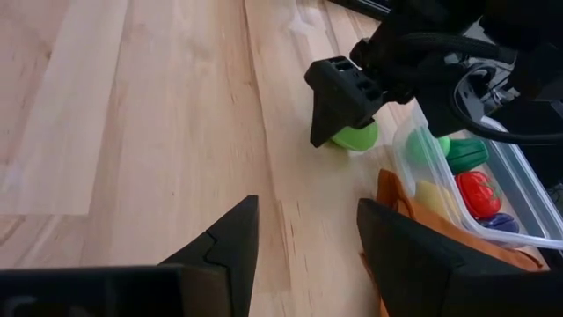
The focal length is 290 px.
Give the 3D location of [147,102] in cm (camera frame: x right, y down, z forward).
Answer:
(-11.5, -5.1, 24.9)

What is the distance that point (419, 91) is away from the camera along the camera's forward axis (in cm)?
23.9

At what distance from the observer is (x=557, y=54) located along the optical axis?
15.3cm

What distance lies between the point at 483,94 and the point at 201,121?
240 mm

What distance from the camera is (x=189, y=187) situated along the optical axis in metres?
0.225

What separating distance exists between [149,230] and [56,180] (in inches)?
2.68

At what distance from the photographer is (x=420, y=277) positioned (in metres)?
0.069

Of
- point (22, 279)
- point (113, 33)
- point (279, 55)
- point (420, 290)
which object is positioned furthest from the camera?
point (279, 55)

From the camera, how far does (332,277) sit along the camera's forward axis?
237mm

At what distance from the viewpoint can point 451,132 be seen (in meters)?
0.232

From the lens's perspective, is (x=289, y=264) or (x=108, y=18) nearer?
(x=289, y=264)

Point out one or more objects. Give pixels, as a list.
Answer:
- clear tupperware (520, 190)

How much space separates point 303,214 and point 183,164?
113 mm

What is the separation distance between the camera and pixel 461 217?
245mm

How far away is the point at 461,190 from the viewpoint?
0.327 metres

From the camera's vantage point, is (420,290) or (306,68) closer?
(420,290)

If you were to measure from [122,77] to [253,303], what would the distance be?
21.8 cm

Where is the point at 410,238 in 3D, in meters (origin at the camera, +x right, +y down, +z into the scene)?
(0.034, 0.020, 0.074)
